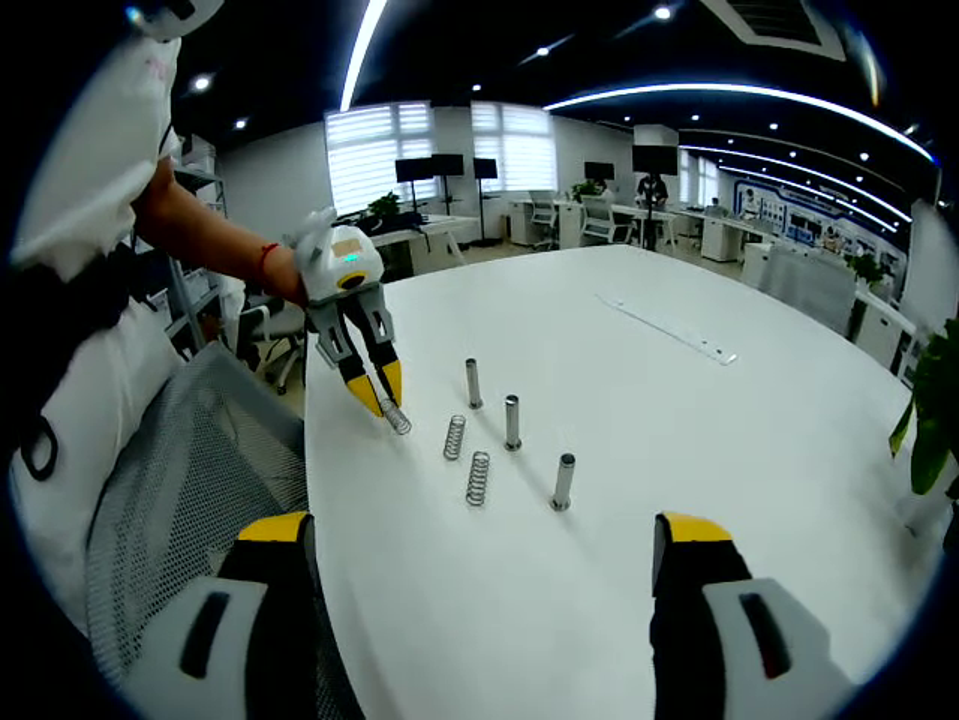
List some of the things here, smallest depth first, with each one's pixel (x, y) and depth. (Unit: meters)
- metal pin: [561, 500]; 0.239 m
- metal pin: [513, 443]; 0.306 m
- metal pin: [475, 401]; 0.364 m
- black monitor: [654, 159]; 2.611 m
- white office chair: [600, 221]; 3.325 m
- white window blind: [363, 144]; 3.437 m
- green potted plant: [588, 188]; 3.621 m
- black monitor: [418, 168]; 3.726 m
- black monitor: [442, 164]; 3.842 m
- white office chair: [544, 213]; 4.171 m
- black monitor: [483, 168]; 4.240 m
- white window blind: [520, 141]; 4.347 m
- black monitor: [592, 170]; 4.927 m

